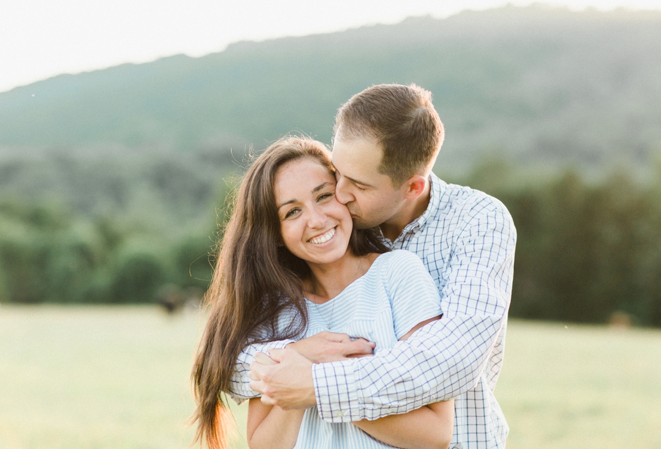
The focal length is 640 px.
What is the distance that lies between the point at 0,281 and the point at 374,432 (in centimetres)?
2444

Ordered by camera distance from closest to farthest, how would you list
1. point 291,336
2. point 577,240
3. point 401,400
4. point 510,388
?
point 401,400 < point 291,336 < point 510,388 < point 577,240

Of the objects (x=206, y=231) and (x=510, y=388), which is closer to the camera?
(x=510, y=388)

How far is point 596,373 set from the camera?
13.4 m

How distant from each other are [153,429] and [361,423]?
7951mm

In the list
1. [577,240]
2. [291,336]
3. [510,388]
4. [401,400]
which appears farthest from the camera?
[577,240]

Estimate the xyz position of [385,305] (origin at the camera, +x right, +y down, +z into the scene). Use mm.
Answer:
(218, 323, 2534)

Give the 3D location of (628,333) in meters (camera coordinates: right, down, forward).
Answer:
(8.96, 3.29, 19.14)

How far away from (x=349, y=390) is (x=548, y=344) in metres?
15.0

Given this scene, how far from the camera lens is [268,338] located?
2.63m

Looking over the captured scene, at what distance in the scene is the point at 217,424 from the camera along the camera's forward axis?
9.47 ft

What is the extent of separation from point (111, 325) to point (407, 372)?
17508 mm

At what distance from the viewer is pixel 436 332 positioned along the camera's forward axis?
90.0 inches

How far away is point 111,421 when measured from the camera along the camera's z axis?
396 inches

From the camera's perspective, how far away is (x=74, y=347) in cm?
1505

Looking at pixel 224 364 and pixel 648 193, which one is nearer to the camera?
pixel 224 364

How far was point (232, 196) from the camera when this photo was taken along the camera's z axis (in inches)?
134

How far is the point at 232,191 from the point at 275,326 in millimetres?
1024

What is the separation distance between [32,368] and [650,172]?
21826 mm

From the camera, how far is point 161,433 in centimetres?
931

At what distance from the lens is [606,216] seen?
23.1 m

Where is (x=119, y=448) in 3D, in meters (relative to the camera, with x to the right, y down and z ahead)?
(-2.85, 3.03, 8.68)

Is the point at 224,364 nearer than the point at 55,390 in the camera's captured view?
Yes
